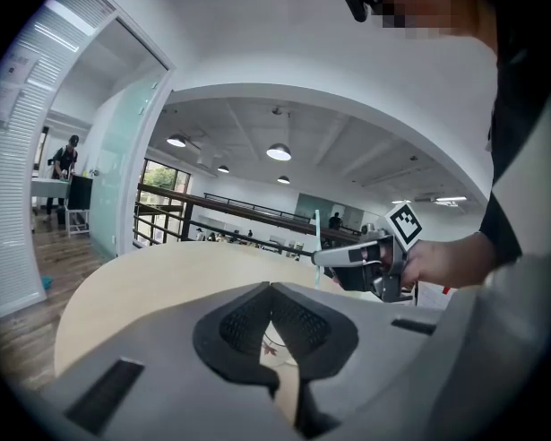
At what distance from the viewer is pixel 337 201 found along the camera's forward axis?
657.2 centimetres

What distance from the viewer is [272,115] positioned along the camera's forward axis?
10.373 feet

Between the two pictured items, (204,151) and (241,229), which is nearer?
(204,151)

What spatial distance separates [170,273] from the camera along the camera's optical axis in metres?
0.391

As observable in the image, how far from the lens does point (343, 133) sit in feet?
10.805

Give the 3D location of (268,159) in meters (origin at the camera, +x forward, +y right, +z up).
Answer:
(6.397, -0.348, 3.035)

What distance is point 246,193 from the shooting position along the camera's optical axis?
266.78 inches

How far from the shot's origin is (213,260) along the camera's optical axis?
1.975 feet

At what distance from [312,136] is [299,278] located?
14.764 ft

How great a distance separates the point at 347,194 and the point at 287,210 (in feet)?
10.661

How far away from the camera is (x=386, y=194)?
6.151m

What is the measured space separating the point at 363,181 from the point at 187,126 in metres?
8.022

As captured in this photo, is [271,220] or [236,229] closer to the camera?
[271,220]

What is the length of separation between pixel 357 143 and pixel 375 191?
420.8 centimetres

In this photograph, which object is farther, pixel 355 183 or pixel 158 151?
pixel 355 183

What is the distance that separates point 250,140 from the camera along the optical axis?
4.679m

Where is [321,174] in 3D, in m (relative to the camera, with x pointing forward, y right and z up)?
(6.380, 2.293, 2.305)
